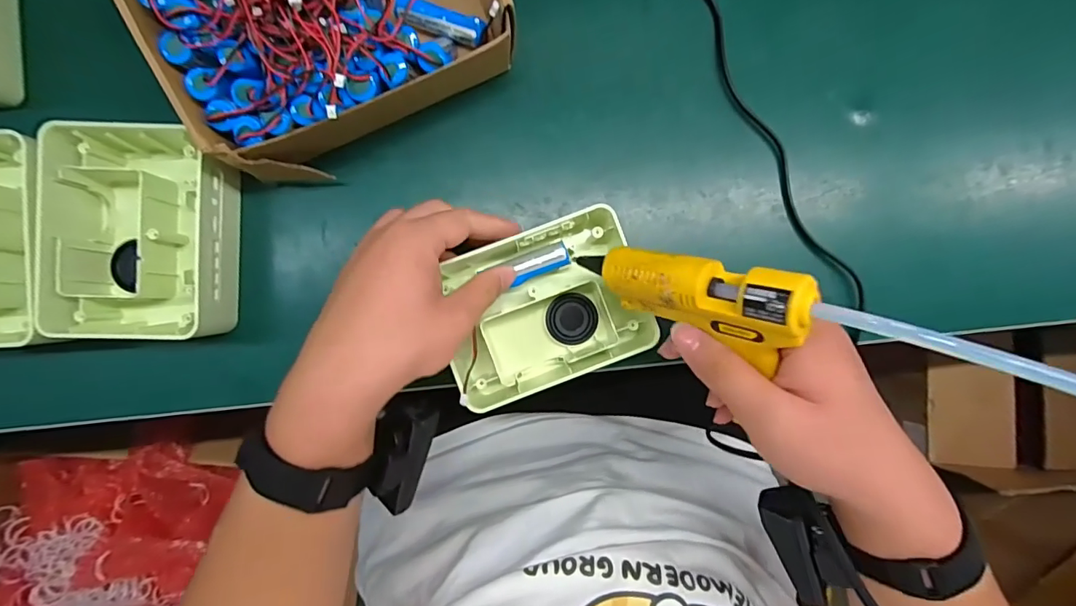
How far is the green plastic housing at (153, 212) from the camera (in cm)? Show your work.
Edge pixels: (137, 122), (137, 339)
Real span: about 15.1 cm
Span in the image = 339 - 122 = 217 px
Focal length: about 490 px
Depth = focal length * real span / span in the image = 490 * 15.1 / 217 = 34.1 cm
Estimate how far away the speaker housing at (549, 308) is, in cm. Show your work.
Edge pixels: (460, 395), (657, 320)
Real span: about 15.3 cm
Span in the image = sqrt((657 - 460)^2 + (395 - 320)^2) = 211 px
Depth = focal length * real span / span in the image = 490 * 15.3 / 211 = 35.5 cm
